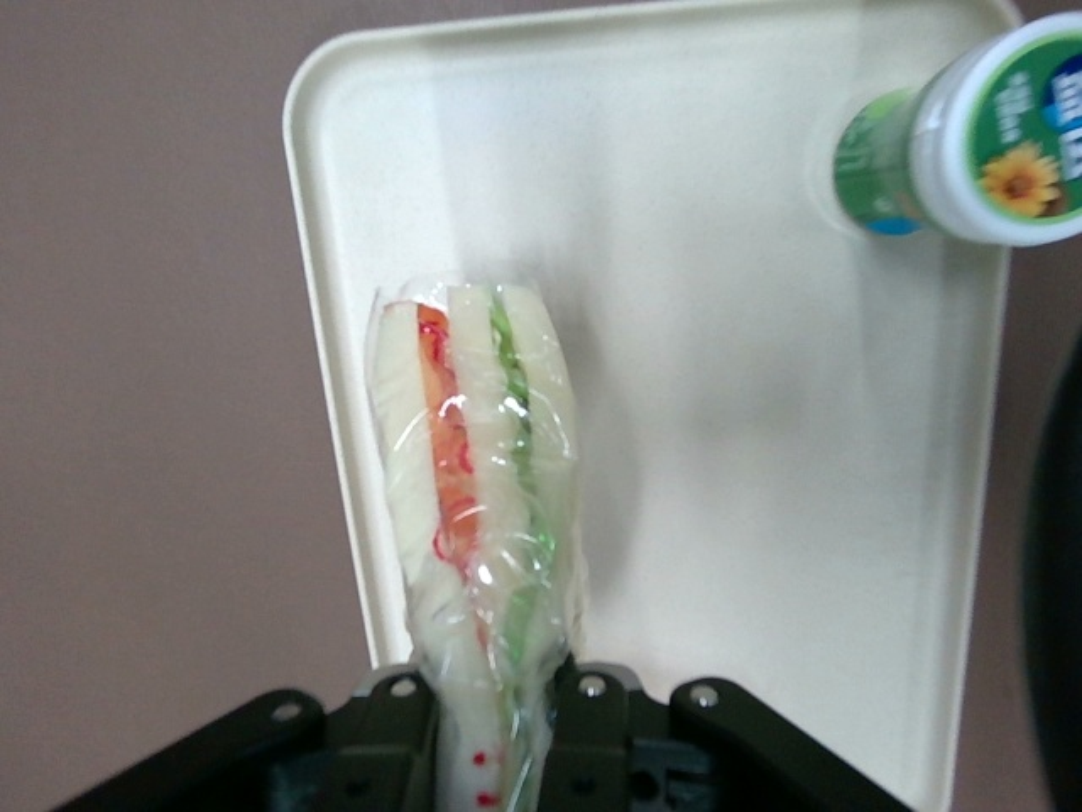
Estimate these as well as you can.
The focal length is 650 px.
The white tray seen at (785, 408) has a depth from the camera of 27.1 centimetres.
